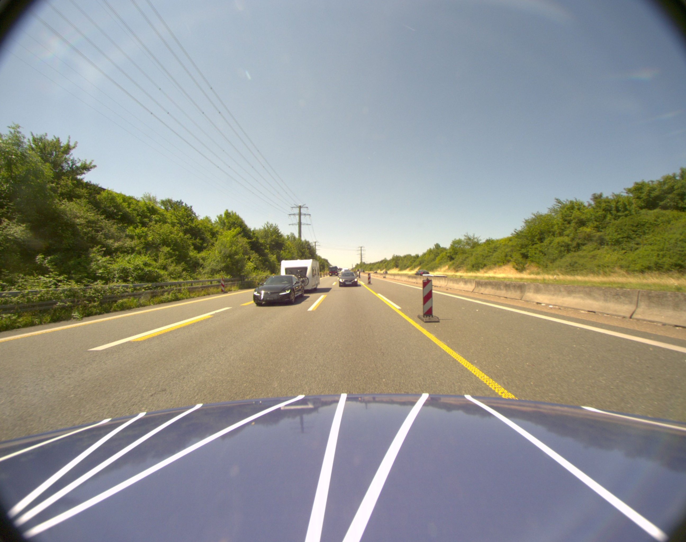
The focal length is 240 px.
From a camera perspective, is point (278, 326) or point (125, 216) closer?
point (278, 326)

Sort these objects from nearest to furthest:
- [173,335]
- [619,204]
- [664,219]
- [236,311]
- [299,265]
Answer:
1. [173,335]
2. [236,311]
3. [299,265]
4. [664,219]
5. [619,204]

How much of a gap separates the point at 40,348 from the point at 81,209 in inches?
554

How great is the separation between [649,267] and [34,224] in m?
46.4

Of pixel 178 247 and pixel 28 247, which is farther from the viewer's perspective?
pixel 178 247

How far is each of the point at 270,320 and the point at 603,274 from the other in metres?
35.8

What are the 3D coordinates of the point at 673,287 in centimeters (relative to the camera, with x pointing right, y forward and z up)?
(2483, 1817, -100)

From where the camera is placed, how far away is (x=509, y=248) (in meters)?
47.0

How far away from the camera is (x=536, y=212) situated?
136 ft

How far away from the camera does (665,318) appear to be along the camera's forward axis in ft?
19.2

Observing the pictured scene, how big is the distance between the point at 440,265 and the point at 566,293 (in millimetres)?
72394

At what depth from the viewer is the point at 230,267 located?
26764 millimetres

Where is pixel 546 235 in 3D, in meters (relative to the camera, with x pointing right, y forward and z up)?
(32.66, 38.92, 6.19)

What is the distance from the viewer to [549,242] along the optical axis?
37348mm

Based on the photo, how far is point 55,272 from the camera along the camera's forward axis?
11628 mm

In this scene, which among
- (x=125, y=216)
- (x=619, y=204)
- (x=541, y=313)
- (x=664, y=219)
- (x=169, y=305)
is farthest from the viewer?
(x=619, y=204)

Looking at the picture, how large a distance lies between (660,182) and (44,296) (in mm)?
54167

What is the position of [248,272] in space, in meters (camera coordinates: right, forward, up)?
(-12.72, 31.89, 0.15)

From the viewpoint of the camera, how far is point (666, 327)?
5.76 m

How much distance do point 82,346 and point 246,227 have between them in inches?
1656

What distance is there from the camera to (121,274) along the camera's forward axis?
13431 millimetres

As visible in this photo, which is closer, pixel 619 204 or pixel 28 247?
pixel 28 247

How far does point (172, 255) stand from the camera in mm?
19791
